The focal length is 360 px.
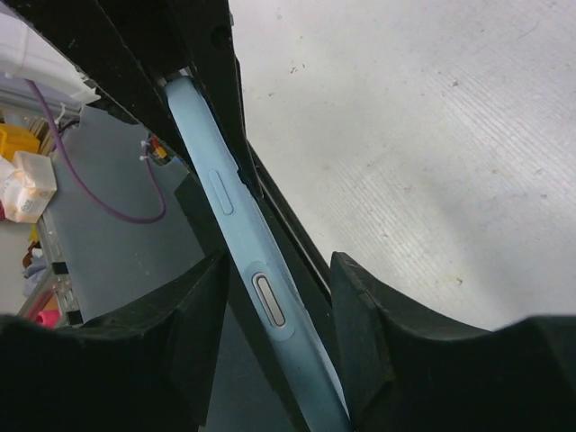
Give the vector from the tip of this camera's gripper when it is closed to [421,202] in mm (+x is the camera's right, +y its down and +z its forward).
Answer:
(138, -31, 204)

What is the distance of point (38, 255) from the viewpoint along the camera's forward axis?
219.8cm

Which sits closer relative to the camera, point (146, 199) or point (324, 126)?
point (324, 126)

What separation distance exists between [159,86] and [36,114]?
793 millimetres

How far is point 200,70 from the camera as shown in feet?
0.425

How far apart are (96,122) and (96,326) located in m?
0.779

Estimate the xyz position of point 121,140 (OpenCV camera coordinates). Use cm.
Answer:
(-31.2, -14.1, 67.0)

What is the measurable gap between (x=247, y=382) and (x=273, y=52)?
44.0 cm

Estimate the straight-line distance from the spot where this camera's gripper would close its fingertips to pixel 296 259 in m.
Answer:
0.288

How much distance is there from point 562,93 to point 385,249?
20.3 cm

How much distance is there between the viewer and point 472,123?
33.0 centimetres

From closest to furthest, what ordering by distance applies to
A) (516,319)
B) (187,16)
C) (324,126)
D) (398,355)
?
(398,355) < (187,16) < (516,319) < (324,126)

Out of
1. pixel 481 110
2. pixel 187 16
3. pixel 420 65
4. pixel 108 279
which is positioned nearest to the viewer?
pixel 187 16

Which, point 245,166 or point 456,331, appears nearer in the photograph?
point 456,331

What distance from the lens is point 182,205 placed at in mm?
559

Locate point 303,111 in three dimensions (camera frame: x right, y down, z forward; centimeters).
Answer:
(2.2, -12.9, 44.2)

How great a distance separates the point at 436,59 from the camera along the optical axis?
1.158 ft

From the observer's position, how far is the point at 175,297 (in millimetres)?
92

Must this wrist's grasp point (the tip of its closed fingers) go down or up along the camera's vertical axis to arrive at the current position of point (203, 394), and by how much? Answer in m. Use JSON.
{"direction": "down", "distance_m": 0.035}

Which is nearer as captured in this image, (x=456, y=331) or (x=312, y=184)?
(x=456, y=331)

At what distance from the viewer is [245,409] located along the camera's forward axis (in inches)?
18.33

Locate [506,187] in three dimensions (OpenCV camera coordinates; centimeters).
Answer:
(19.6, -2.4, 31.2)

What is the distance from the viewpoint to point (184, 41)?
0.121 m

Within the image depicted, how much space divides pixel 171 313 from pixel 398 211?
31.9cm

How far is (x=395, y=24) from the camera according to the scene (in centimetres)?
37.9

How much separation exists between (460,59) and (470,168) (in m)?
0.107

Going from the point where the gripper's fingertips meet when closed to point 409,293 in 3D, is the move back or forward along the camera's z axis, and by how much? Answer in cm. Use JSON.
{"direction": "forward", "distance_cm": 20.6}
